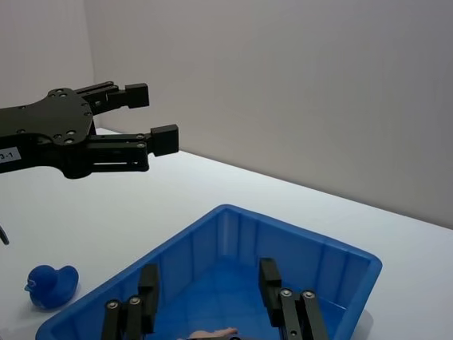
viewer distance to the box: 380mm
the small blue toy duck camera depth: 339mm
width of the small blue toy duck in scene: 54mm
